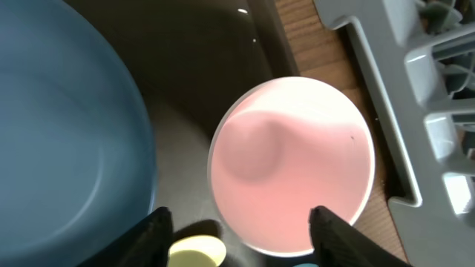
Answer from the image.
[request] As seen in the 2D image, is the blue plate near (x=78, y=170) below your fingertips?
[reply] No
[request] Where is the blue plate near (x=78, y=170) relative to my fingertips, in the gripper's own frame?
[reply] Left 0.107 m, down 0.020 m and forward 0.063 m
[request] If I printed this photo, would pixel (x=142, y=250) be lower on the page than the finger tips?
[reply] Yes
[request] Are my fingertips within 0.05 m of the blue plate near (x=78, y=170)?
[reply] No
